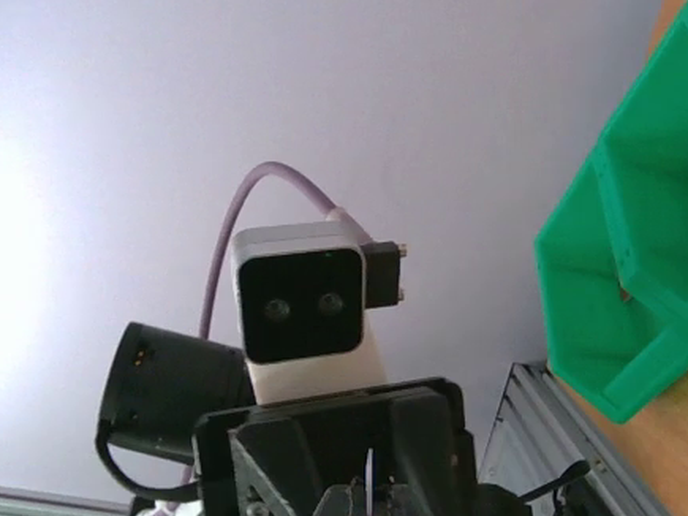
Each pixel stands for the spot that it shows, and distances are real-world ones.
Question: From the point at 584,453, how far is the point at 551,510? A rough figure will do.
Answer: The vector from the point at 584,453 to the point at 551,510 has a length of 69 millimeters.

Question: farther from camera: the point at 192,129 than the point at 593,377? Yes or no?
Answer: yes

Question: Estimate the camera's range to the point at 584,170. A rough figure will do.
Answer: From the lens, the point at 584,170 is about 500 millimeters away.

Question: In three-dimensional space, how far apart are the point at 584,170 and the point at 593,377? A rough figure will do.
Answer: As the crow flies, the point at 584,170 to the point at 593,377 is 166 millimeters.

Question: Quick one: the point at 67,345 or the point at 584,453, which is farther out from the camera?
Answer: Between the point at 67,345 and the point at 584,453, the one that lies farther from the camera is the point at 67,345.

